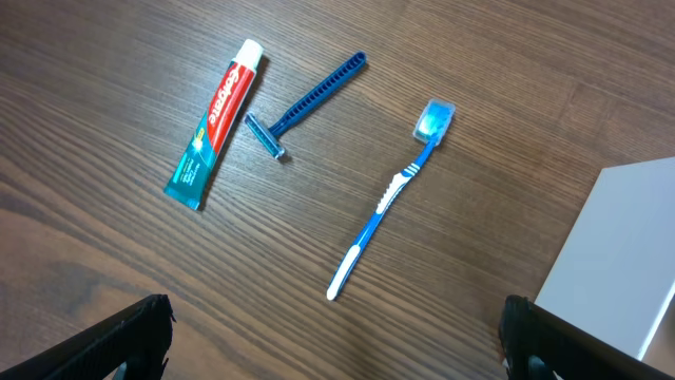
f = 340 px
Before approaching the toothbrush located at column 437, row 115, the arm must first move 8.1 centimeters right and 0.5 centimeters up.
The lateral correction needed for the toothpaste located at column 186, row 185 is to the left.
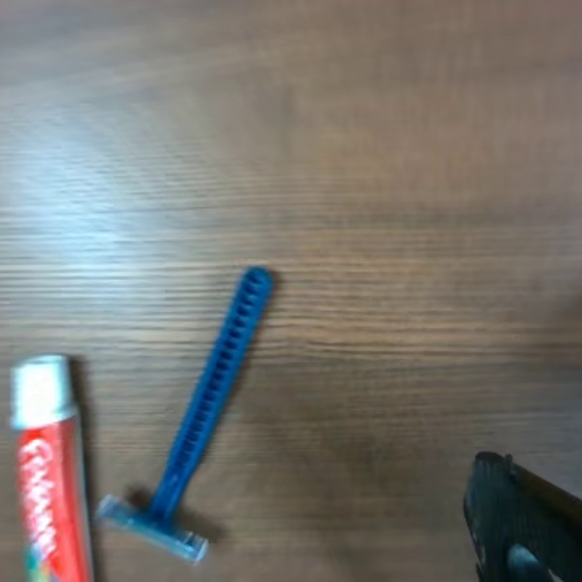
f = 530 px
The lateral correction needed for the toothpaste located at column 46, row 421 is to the left.
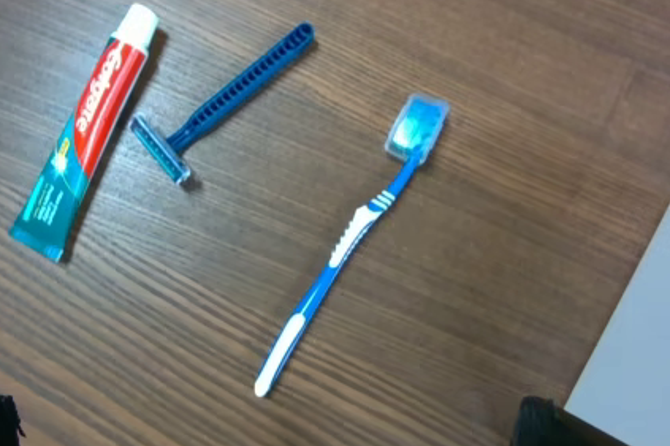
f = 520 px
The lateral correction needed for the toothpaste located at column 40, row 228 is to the left.
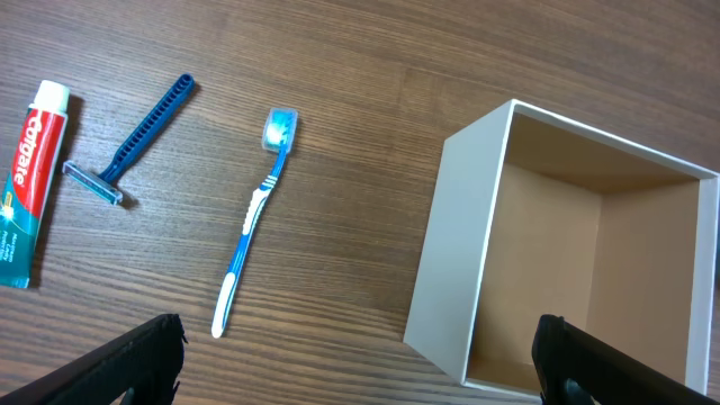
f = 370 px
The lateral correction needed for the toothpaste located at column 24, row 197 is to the left.
